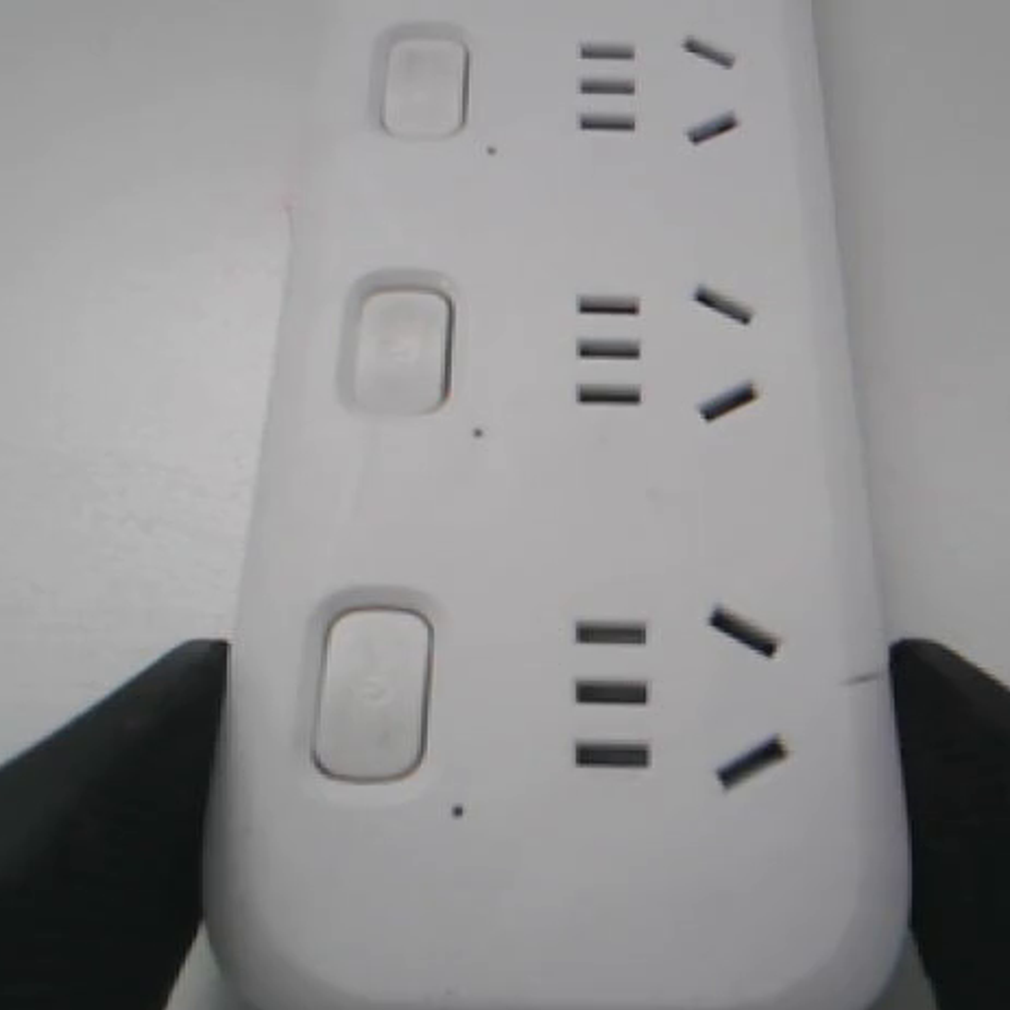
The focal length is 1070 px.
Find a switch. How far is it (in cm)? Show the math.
Pixel: (376, 670)
Opposite edges: (366, 778), (381, 609)
Apparent span = √((381 − 366)² + (778 − 609)²) = 170 px
Real span ≈ 1.7 cm
Depth = focal length × real span / apparent span = 1070 × 1.7 / 170 = 10.7 cm
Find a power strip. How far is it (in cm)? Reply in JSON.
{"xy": [555, 786], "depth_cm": 10.7}
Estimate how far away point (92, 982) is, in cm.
8.9
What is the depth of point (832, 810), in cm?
10.7
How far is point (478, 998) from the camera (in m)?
0.099
